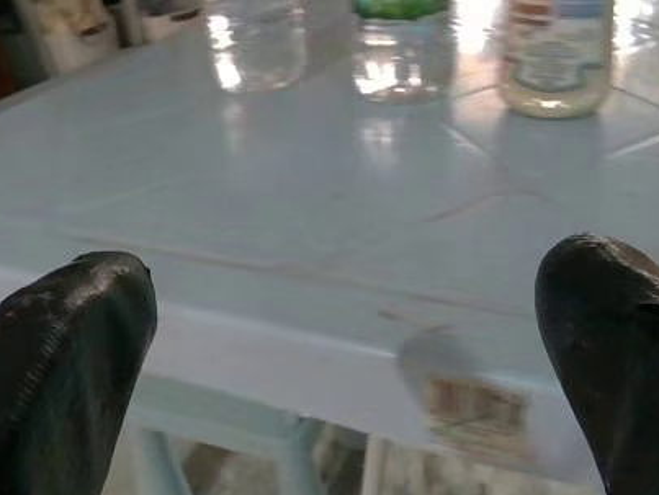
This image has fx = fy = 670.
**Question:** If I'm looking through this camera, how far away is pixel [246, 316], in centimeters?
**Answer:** 24.5

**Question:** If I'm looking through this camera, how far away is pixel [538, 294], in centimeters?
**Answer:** 10.4

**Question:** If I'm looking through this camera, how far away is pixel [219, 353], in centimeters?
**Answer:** 25.2

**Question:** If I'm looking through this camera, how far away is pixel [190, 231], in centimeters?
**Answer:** 30.2

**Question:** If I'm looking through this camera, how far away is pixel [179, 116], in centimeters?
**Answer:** 43.5

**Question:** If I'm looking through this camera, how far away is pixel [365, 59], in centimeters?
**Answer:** 40.5

